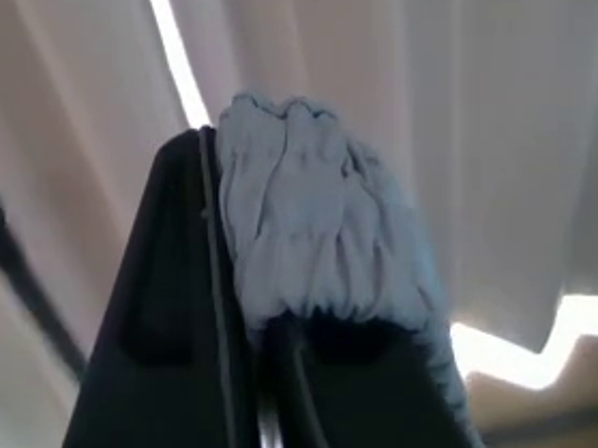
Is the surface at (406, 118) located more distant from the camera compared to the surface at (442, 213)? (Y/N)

N

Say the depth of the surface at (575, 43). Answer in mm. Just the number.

767

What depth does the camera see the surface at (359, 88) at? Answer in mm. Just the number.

744

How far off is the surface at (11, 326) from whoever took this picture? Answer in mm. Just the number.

880

